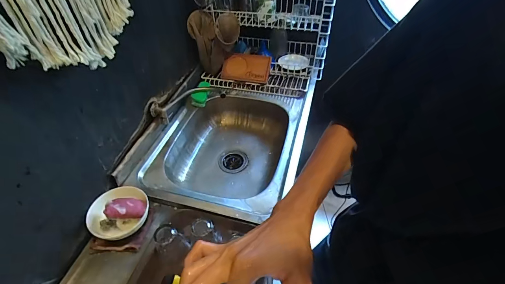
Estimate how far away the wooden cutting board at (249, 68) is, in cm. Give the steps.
Edges: (223, 64), (270, 70)
Physical size ≈ 20.2 cm
Size in the image = sqrt((270 - 223)^2 + (70 - 64)^2) = 47 px
Focal length ≈ 270 px
Depth = focal length * physical size / size in the image = 270 * 20.2 / 47 = 116.0 cm
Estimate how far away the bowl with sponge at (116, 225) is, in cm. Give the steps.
Edges: (86, 214), (148, 214)
Physical size ≈ 16.0 cm
Size in the image = 148 - 86 = 62 px
Depth = focal length * physical size / size in the image = 270 * 16.0 / 62 = 69.7 cm
